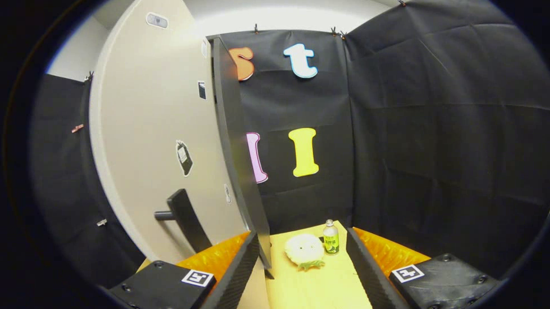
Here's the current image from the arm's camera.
Prompt: How far does the camera sit from the fluffy pale yellow slipper at (303, 251)?
Response: 616 mm

Prompt: Does pixel (279, 183) or the green label at (330, 241) sit farther from the camera?
Response: pixel (279, 183)

Prompt: Say the depth of pixel (415, 88).
Response: 596 mm

Prompt: Who's farther from the camera here, pixel (384, 125) or pixel (295, 214)?
Response: pixel (295, 214)

Prompt: Please tell me the depth of pixel (309, 49) as seen from the camera.
Response: 960 mm

